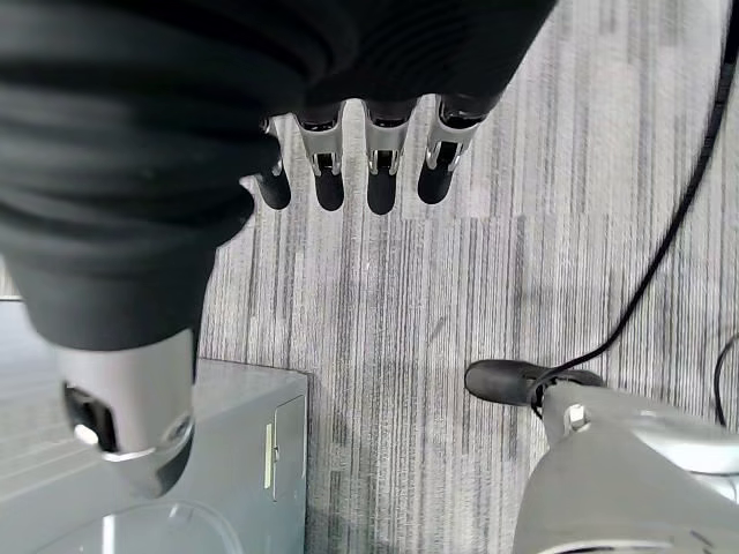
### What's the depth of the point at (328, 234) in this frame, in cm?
65.2cm

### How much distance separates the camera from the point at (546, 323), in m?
0.553m

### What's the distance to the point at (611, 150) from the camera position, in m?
0.537m

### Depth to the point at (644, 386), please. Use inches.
20.5in

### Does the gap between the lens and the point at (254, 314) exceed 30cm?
Yes

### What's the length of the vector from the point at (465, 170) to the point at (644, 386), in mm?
413mm

